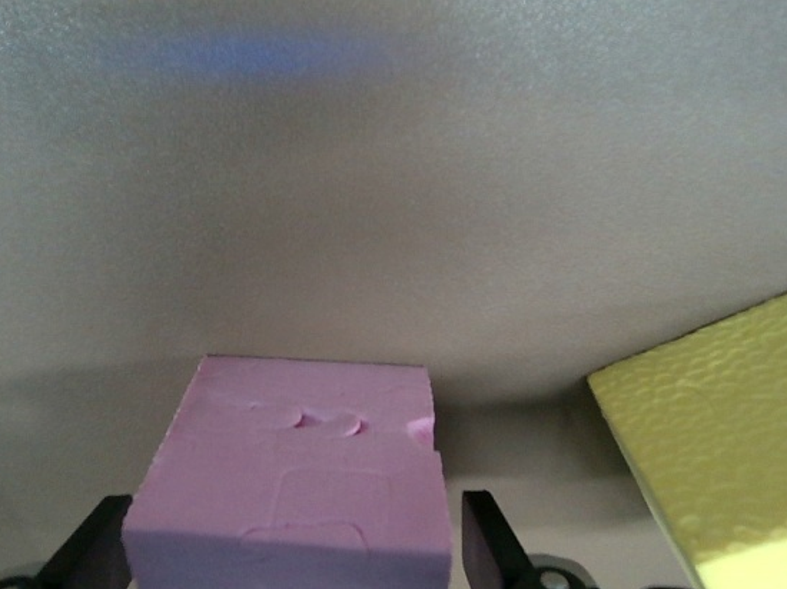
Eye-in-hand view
To face the yellow block located at [697, 409] head-on, the hand should translate 92 millimetres right and 39 millimetres up.
The separation between the fingertips and the pink block located at [286, 518] measures 60 millimetres.
